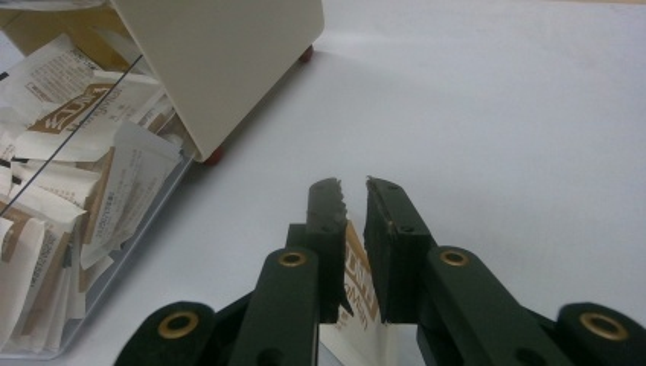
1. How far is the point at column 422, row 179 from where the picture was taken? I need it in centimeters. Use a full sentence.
Looking through the camera, the point at column 422, row 179 is about 18.0cm away.
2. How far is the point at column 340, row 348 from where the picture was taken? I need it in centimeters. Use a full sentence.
Looking through the camera, the point at column 340, row 348 is about 10.8cm away.
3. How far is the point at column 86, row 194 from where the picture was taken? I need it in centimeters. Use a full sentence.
Looking through the camera, the point at column 86, row 194 is about 14.1cm away.
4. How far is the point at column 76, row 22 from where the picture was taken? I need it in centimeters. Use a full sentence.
Looking through the camera, the point at column 76, row 22 is about 18.4cm away.
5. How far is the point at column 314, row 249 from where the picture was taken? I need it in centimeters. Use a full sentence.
Looking through the camera, the point at column 314, row 249 is about 7.8cm away.
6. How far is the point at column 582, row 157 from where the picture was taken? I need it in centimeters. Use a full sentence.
Looking through the camera, the point at column 582, row 157 is about 17.5cm away.
